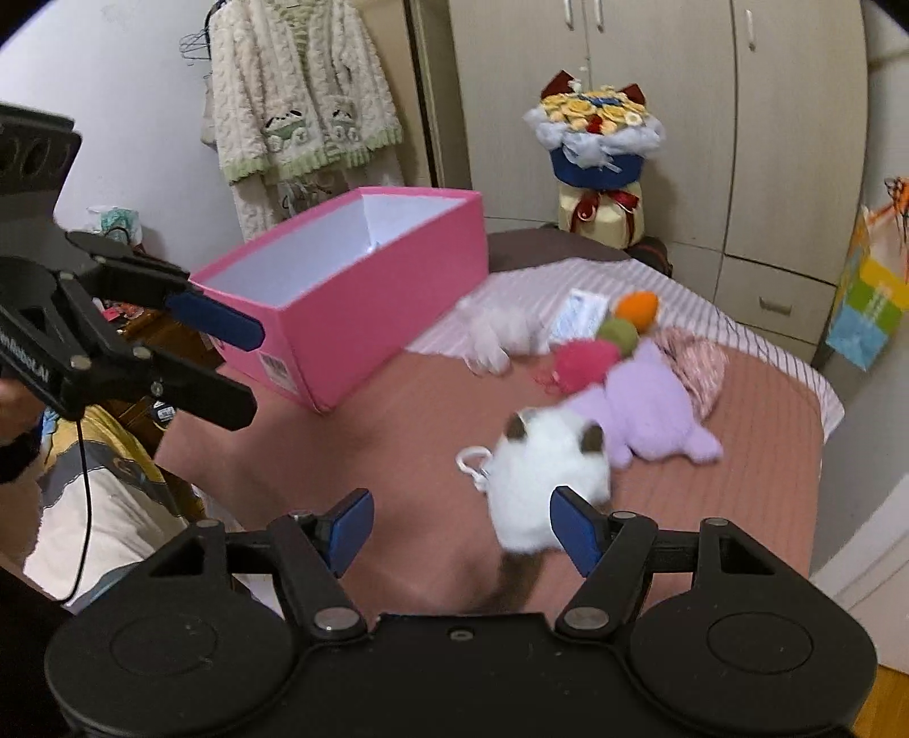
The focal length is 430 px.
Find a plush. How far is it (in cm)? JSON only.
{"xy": [547, 449], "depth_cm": 21.8}
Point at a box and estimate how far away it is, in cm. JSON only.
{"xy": [348, 280], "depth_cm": 32.6}
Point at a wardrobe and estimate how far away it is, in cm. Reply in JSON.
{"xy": [765, 191], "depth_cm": 70.7}
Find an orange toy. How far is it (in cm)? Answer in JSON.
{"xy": [639, 308], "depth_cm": 36.9}
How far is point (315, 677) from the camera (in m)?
0.044
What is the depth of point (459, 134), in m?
1.188
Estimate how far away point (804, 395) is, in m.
0.315
